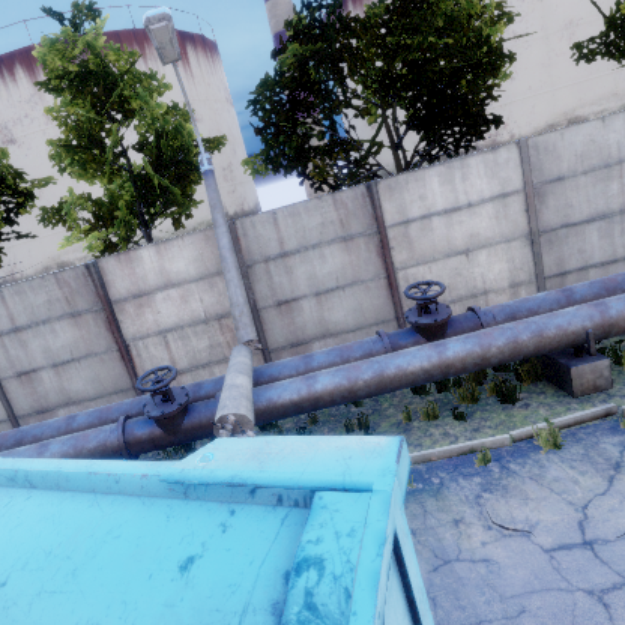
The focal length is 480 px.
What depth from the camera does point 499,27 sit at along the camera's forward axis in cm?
1362

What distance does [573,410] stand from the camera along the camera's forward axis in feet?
24.6

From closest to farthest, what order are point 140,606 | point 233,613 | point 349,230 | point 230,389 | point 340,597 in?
point 340,597 < point 233,613 < point 140,606 < point 230,389 < point 349,230

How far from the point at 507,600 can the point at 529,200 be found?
753 centimetres

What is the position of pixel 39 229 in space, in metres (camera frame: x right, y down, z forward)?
(-40.82, -12.46, 67.11)

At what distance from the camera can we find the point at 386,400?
8974 mm

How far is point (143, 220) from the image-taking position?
15266 mm

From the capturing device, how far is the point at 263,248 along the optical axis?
9686 millimetres

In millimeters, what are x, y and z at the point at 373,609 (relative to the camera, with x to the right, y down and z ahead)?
(204, 1052, 1749)

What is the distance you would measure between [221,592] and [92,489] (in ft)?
4.08

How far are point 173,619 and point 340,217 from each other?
8.38 m

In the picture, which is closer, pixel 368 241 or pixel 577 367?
pixel 577 367

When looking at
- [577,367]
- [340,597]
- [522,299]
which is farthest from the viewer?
[522,299]

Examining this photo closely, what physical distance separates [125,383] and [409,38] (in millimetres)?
10290

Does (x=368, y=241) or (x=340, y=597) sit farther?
(x=368, y=241)

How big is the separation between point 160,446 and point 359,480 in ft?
19.1

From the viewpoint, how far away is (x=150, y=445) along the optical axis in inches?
284

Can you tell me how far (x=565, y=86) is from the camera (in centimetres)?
7018

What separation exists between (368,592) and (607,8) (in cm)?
8672

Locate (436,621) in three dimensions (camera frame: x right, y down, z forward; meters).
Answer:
(1.12, 2.88, 4.67)

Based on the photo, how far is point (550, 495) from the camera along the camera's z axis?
5961mm

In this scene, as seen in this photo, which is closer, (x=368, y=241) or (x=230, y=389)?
(x=230, y=389)

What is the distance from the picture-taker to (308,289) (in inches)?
394
